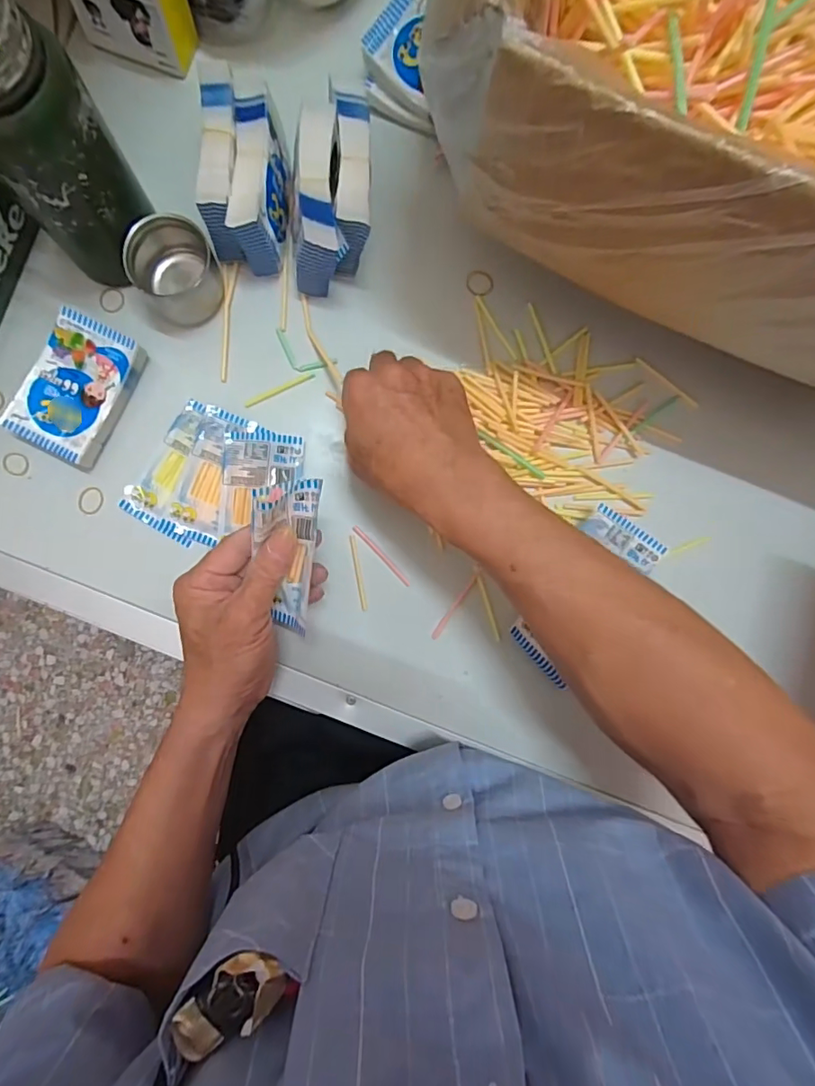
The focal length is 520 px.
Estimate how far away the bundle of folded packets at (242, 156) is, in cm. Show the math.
Endpoints: (255, 80), (255, 274)
Actual span ≈ 14.5 cm
Apparent span = 274 − 80 = 194 px
Distance = focal length × actual span ÷ apparent span = 520 × 14.5 ÷ 194 = 38.9 cm
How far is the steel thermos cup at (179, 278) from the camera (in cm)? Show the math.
Endpoints: (174, 214), (174, 326)
Actual span ≈ 8.5 cm
Apparent span = 326 − 214 = 112 px
Distance = focal length × actual span ÷ apparent span = 520 × 8.5 ÷ 112 = 39.5 cm
